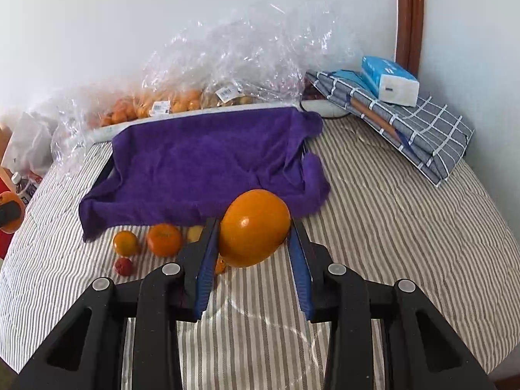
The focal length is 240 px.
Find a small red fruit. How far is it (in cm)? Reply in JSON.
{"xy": [124, 267], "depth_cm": 22.8}
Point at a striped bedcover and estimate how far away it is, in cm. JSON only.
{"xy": [384, 222], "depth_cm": 25.3}
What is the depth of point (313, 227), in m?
0.265
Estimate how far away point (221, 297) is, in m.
0.213
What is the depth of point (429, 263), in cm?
19.8
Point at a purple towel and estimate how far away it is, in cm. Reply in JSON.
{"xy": [179, 170], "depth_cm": 35.9}
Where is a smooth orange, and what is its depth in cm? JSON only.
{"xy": [254, 225], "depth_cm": 10.0}
